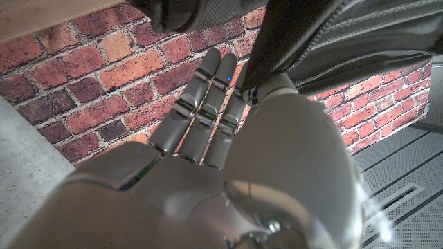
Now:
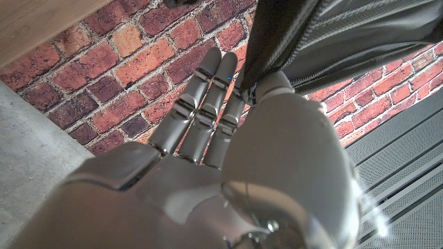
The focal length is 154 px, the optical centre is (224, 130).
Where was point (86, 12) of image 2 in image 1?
[77, 14]
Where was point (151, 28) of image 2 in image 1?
[142, 39]
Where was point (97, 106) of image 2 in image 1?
[74, 105]
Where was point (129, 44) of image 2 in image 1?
[118, 50]
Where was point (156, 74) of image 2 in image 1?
[142, 82]
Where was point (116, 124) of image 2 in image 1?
[93, 126]
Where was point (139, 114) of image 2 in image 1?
[119, 119]
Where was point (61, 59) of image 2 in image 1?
[42, 54]
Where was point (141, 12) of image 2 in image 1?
[134, 23]
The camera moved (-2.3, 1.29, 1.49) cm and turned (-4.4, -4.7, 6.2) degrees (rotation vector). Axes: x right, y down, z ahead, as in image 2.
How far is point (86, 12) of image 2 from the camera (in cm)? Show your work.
Match in image 1: (77, 14)
Lens distortion: small, but non-square pixels can throw off triangulation
Estimated depth ≈ 39.0 cm
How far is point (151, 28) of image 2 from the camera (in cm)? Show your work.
Match in image 1: (142, 39)
Lens distortion: small, but non-square pixels can throw off triangulation
Estimated depth ≈ 45.9 cm
